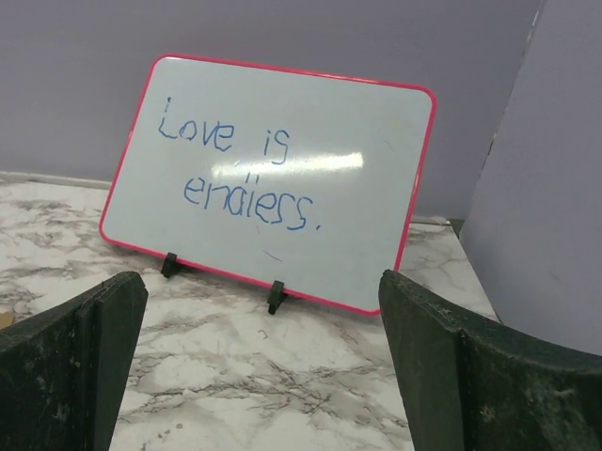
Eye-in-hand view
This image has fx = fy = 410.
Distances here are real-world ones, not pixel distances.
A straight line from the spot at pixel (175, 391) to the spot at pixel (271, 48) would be 50.8 centimeters long.
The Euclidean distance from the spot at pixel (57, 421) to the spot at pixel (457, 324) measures 9.2 centimeters.
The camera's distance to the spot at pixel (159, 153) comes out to 57.9 centimeters.
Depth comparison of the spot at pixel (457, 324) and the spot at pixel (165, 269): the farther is the spot at pixel (165, 269).
